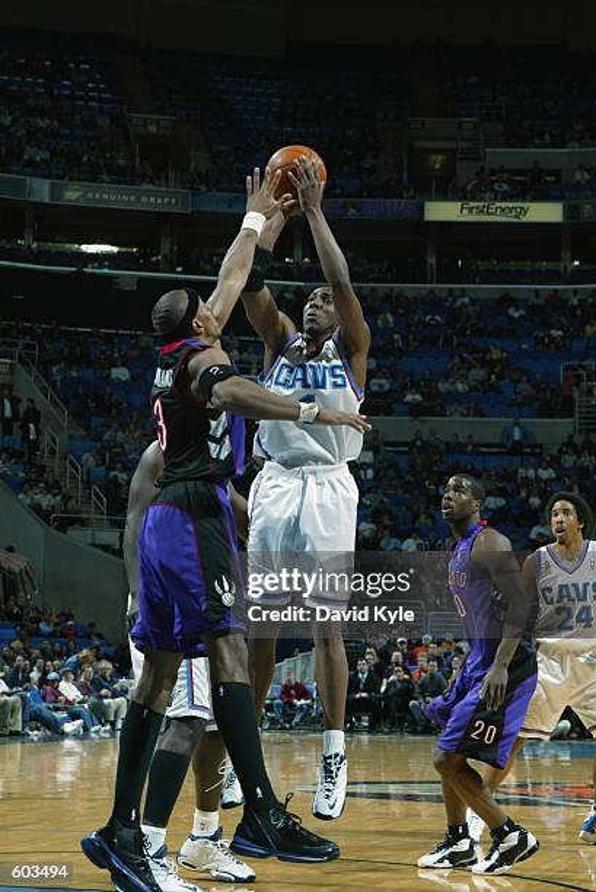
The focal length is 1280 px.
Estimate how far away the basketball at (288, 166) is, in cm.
622.5
